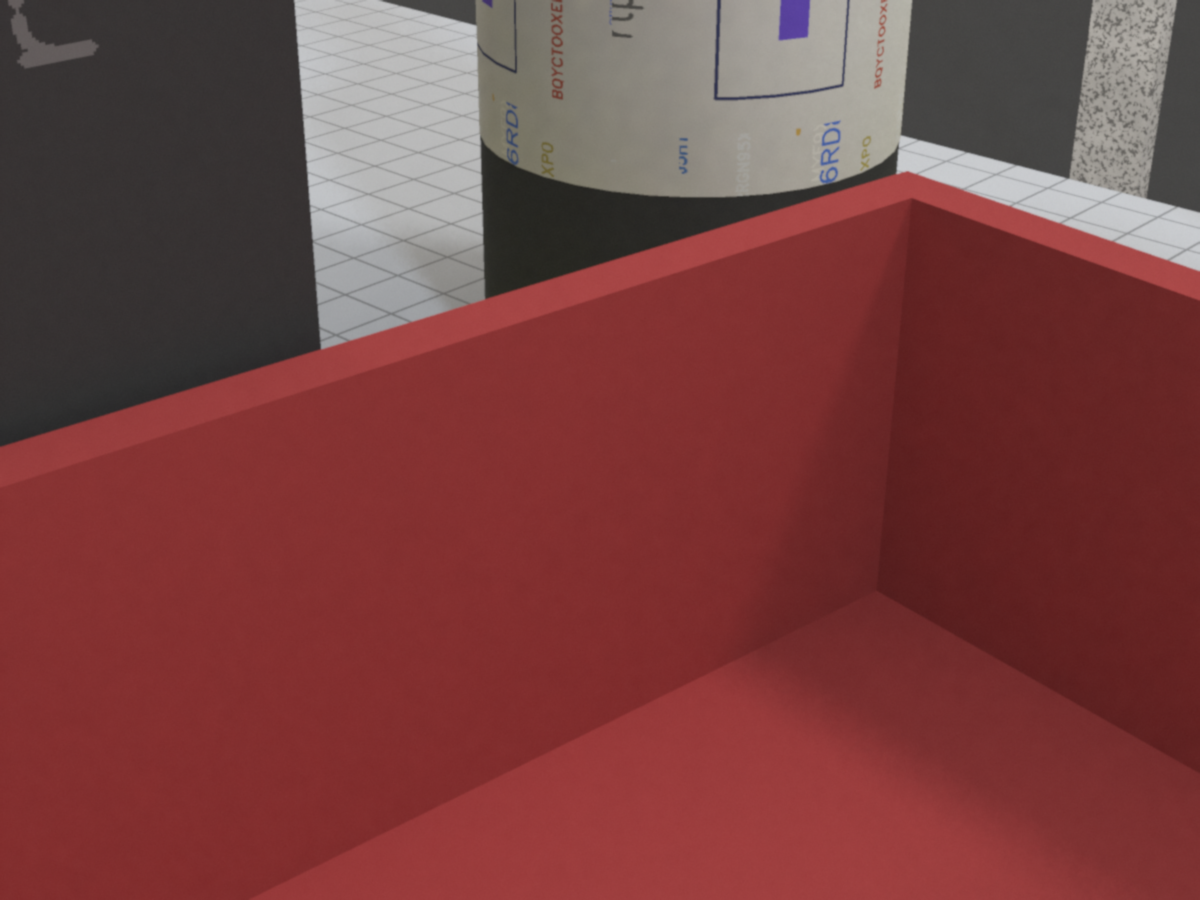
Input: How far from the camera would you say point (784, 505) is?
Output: about 23.4 centimeters
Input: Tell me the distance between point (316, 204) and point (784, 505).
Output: about 20.7 centimeters
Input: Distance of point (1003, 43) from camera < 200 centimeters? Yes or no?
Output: no
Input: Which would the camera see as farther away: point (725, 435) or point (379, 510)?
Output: point (725, 435)
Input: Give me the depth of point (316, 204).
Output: about 41.0 centimeters
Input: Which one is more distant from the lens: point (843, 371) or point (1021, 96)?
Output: point (1021, 96)
